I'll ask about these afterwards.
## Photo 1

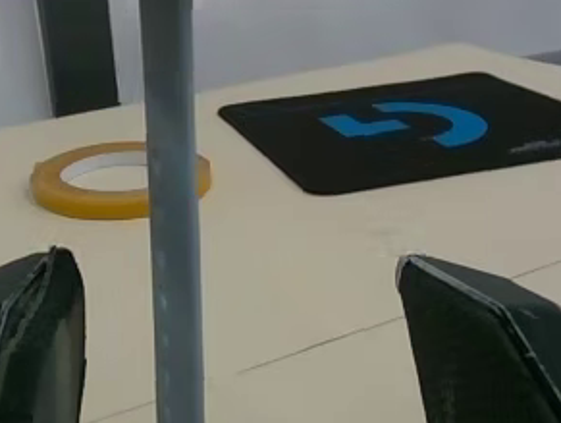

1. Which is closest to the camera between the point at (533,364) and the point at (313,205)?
The point at (533,364).
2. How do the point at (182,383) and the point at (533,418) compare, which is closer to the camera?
The point at (533,418).
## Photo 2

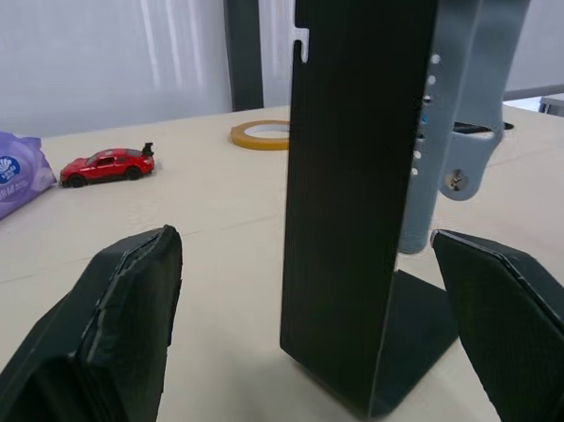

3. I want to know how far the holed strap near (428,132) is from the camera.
4.8 inches.
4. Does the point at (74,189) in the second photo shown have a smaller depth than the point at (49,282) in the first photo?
Nope.
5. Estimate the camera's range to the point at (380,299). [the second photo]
4.7 inches.
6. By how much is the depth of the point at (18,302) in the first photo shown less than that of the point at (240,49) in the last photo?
28.3 inches.
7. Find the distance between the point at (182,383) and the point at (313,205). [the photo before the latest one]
13.3 inches.
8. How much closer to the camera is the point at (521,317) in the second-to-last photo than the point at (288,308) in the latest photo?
3.1 inches.
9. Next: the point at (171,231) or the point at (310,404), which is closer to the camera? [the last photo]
The point at (171,231).
